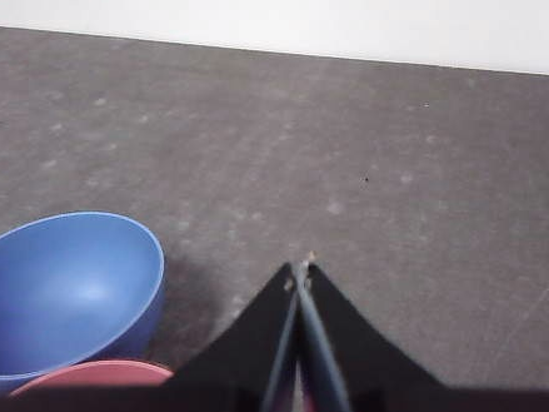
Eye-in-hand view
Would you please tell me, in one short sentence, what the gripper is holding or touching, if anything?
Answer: The gripper doesn't clearly appear to be holding anything, though a small patch of pinkish red shows behind its fingers.
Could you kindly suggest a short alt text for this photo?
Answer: Robot gripper near a blue bowl
If I drew a straight line from the blue bowl located at <50, 297> to pixel <324, 61>, how long would it be, in centimeters?
Answer: 51.0 cm
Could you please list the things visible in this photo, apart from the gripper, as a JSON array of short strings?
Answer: ["blue bowl", "partly visible pink-red rounded object", "dark grey-brown surface", "white area along the top"]
